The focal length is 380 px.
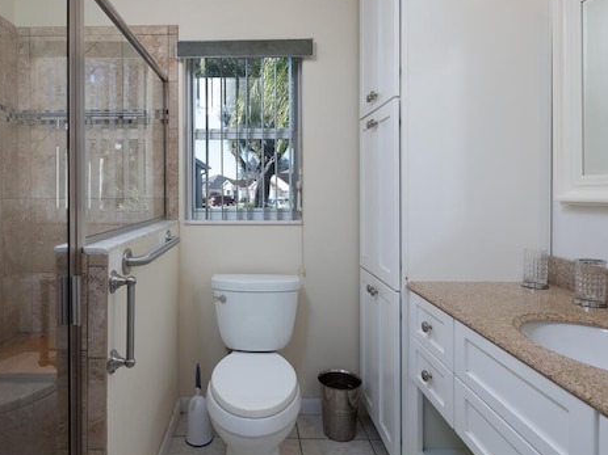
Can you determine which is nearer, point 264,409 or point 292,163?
point 264,409

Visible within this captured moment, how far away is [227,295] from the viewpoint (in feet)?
6.15

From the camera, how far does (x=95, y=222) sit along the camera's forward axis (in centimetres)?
122

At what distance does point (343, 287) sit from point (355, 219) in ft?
1.27

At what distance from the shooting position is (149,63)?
69.3 inches

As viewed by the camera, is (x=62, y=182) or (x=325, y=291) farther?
(x=325, y=291)

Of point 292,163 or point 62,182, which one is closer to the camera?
point 62,182

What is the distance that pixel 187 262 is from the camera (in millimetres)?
2095

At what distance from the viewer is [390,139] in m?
1.56

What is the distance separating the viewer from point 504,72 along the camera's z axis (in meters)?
1.48

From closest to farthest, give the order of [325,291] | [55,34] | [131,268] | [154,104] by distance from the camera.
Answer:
[55,34] → [131,268] → [154,104] → [325,291]

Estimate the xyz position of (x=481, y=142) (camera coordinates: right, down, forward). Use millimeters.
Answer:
(689, -339, 1494)

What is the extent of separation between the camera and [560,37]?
1.43 m

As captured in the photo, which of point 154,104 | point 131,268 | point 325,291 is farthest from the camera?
point 325,291

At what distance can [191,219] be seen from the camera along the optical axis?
2119 millimetres

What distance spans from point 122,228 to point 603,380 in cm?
147

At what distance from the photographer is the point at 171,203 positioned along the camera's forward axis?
2039 millimetres

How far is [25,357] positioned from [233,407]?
67cm

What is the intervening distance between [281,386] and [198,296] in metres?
0.82

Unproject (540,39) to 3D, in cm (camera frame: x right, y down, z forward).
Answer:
(92, -74, 147)

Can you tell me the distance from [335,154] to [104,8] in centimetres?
128

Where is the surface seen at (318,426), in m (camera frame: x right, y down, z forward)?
(0.07, 1.03, 2.05)

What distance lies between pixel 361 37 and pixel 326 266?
125cm
